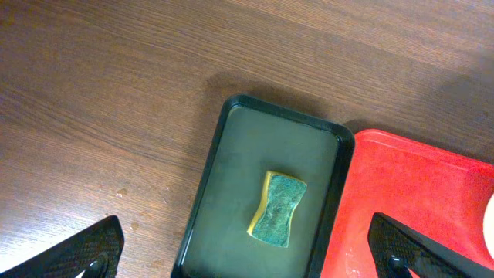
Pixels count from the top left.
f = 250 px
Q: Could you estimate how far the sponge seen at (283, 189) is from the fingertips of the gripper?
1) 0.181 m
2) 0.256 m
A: 2) 0.256 m
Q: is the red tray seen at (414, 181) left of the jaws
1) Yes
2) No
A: 2) No
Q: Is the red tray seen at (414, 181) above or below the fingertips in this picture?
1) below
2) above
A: 2) above
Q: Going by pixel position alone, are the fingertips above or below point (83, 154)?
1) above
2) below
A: 2) below
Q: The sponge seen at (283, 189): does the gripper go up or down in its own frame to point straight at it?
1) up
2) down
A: 2) down
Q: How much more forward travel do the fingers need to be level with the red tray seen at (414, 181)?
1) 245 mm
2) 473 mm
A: 1) 245 mm
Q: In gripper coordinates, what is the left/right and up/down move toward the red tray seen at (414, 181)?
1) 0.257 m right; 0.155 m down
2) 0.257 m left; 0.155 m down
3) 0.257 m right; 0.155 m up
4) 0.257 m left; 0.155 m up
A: 1) 0.257 m right; 0.155 m down
